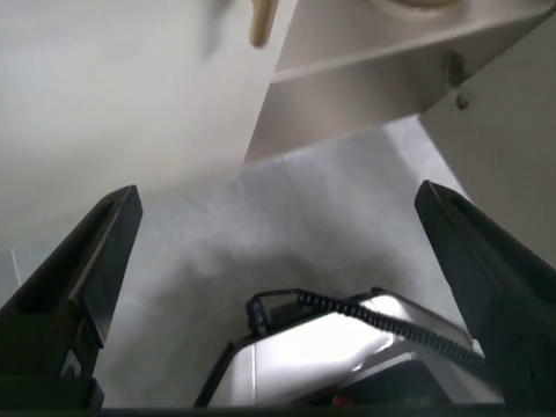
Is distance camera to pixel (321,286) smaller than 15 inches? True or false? False
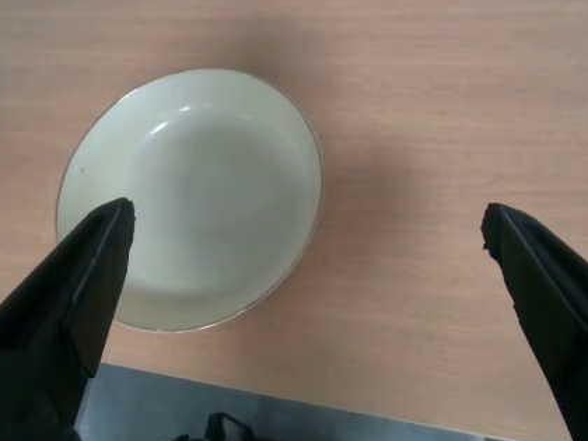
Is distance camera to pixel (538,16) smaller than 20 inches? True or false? True
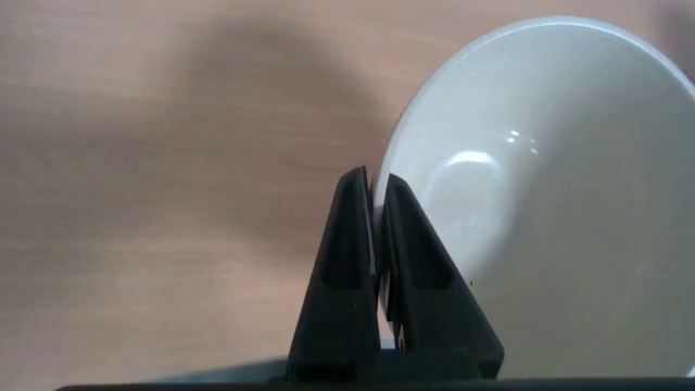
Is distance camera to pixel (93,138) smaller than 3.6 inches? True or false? False
